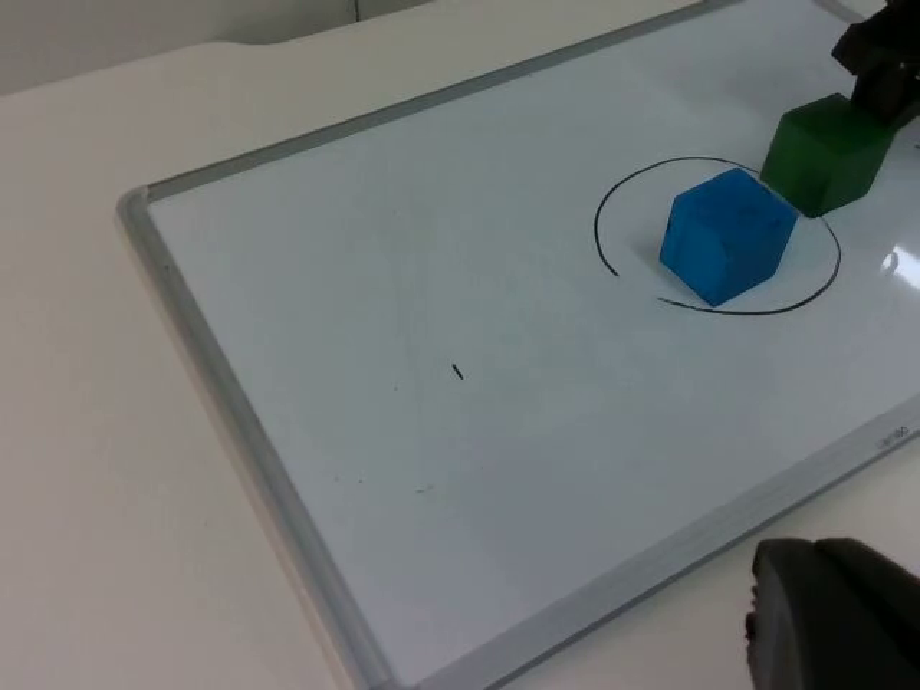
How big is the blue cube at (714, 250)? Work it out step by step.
Real size ~ 6.7 cm
Endpoints: (688, 285), (762, 186)
Apparent size = sqrt((762 - 688)**2 + (285 - 186)**2) = 124 px
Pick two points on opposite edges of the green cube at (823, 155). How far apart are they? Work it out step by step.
Real size ~ 7.0 cm
Endpoints: (777, 132), (873, 180)
Apparent size = sqrt((873 - 777)**2 + (180 - 132)**2) = 107 px
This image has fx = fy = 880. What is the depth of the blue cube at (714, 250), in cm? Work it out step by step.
Distance = focal length * real size / apparent size = 880 * 6.7 / 124 = 47.5 cm
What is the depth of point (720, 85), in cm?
65.9
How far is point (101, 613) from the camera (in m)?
0.39
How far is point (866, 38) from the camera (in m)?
0.49
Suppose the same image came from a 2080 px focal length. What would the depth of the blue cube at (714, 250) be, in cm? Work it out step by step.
Distance = focal length * real size / apparent size = 2080 * 6.7 / 124 = 112.4 cm
